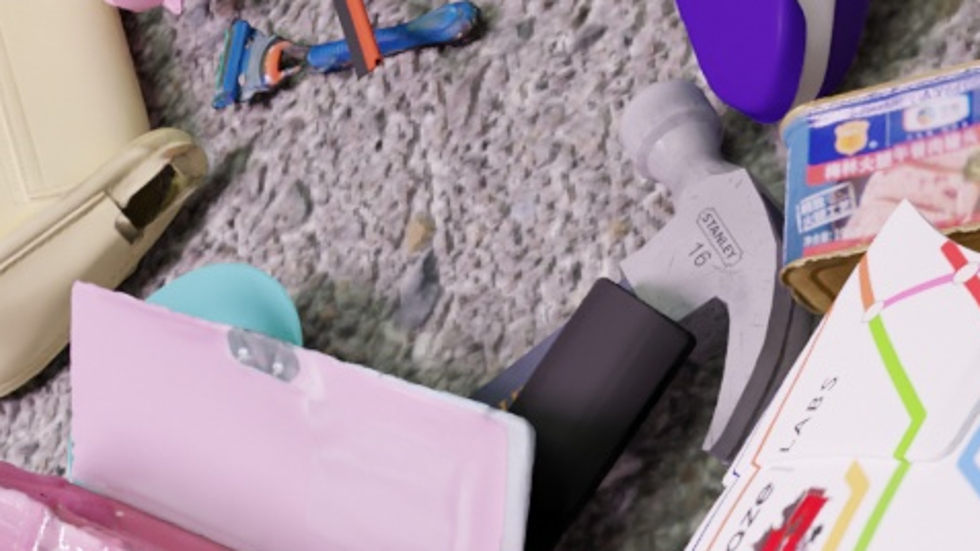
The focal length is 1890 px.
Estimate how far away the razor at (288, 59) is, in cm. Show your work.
Edge pixels: (215, 89), (481, 13)
Physical size across the line of sight: about 12.1 cm
Size in pixels = sqrt((481 - 215)^2 + (89 - 13)^2) = 277 px
Distance from the camera = focal length * physical size / size in pixels = 1890 * 12.1 / 277 = 82.6 cm
